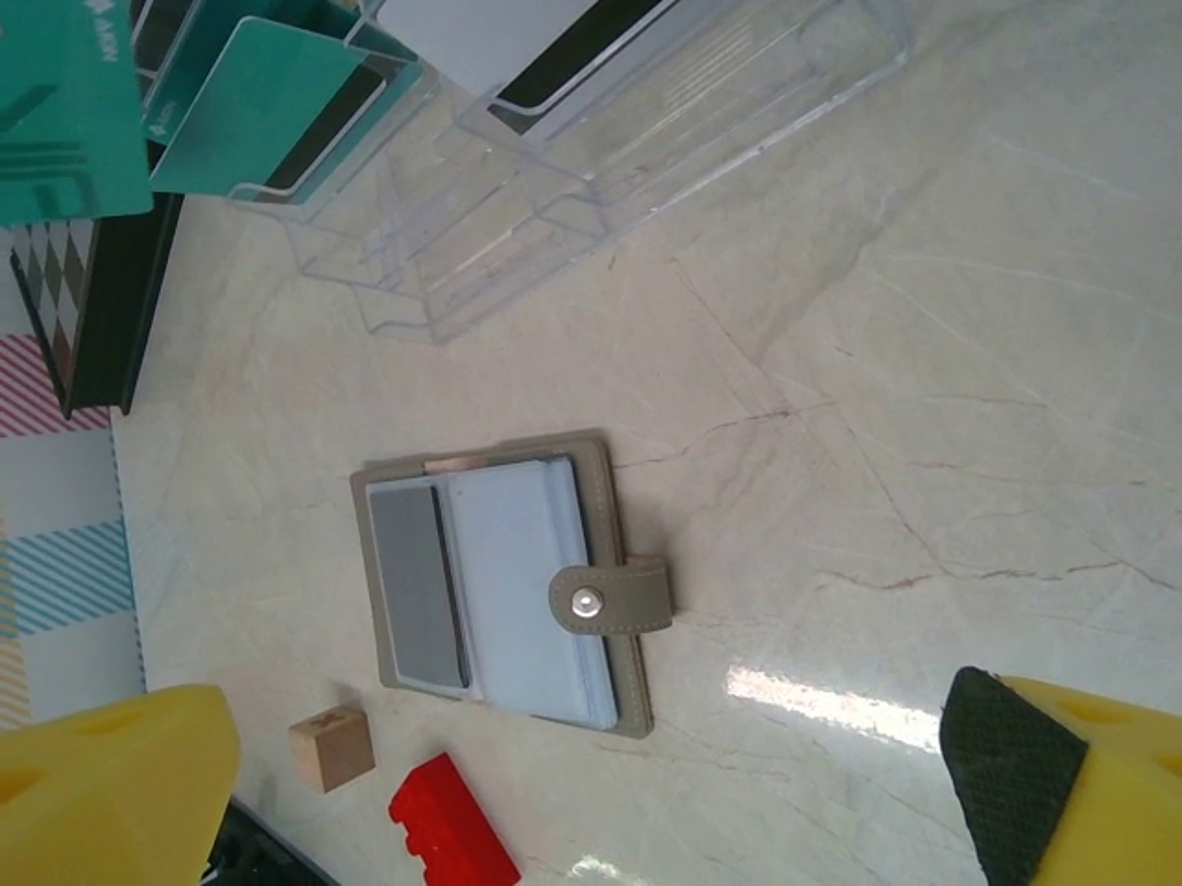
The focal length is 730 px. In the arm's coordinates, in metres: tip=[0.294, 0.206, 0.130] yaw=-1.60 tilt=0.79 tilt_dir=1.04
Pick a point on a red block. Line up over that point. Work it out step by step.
Red block: pixel (449, 831)
Going straight down, the gripper lands at: (908, 541)
Error right in the image ≈ -0.181 m
Error up in the image ≈ -0.153 m
Image right, in the arm's axes = (cos(yaw), sin(yaw)) = (cos(-1.60), sin(-1.60)) = (-0.029, -1.000)
Image up, in the arm's axes = (-sin(yaw), cos(yaw)) = (1.000, -0.029)
Move = error right * image right + error up * image up = -0.181 * (-0.029, -1.000) + (-0.153) * (1.000, -0.029) = (-0.148, 0.185) m
New position = tip + move = (0.294, 0.206) + (-0.148, 0.185) = (0.146, 0.391) m
Length of the move = sqrt((-0.148)^2 + 0.185^2) = 0.237 m
Lined up before moving (within 0.02 m)? 0.237 >= 0.02, so no
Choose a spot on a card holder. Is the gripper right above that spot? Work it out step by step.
Card holder: pixel (604, 598)
Going straight down, the gripper lands at: (908, 541)
Error right in the image ≈ -0.083 m
Error up in the image ≈ -0.026 m
Image right, in the arm's axes = (cos(yaw), sin(yaw)) = (cos(-1.60), sin(-1.60)) = (-0.029, -1.000)
Image up, in the arm's axes = (-sin(yaw), cos(yaw)) = (1.000, -0.029)
Move = error right * image right + error up * image up = -0.083 * (-0.029, -1.000) + (-0.026) * (1.000, -0.029) = (-0.024, 0.084) m
New position = tip + move = (0.294, 0.206) + (-0.024, 0.084) = (0.270, 0.290) m
Length of the move = sqrt((-0.024)^2 + 0.084^2) = 0.087 m
Lined up (within 0.02 m)? 0.087 >= 0.02, so no
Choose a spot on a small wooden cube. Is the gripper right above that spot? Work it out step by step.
Small wooden cube: pixel (329, 742)
Going straight down, the gripper lands at: (908, 541)
Error right in the image ≈ -0.271 m
Error up in the image ≈ -0.143 m
Image right, in the arm's axes = (cos(yaw), sin(yaw)) = (cos(-1.60), sin(-1.60)) = (-0.029, -1.000)
Image up, in the arm's axes = (-sin(yaw), cos(yaw)) = (1.000, -0.029)
Move = error right * image right + error up * image up = -0.271 * (-0.029, -1.000) + (-0.143) * (1.000, -0.029) = (-0.135, 0.275) m
New position = tip + move = (0.294, 0.206) + (-0.135, 0.275) = (0.159, 0.481) m
Length of the move = sqrt((-0.135)^2 + 0.275^2) = 0.306 m
Lined up (within 0.02 m)? 0.306 >= 0.02, so no
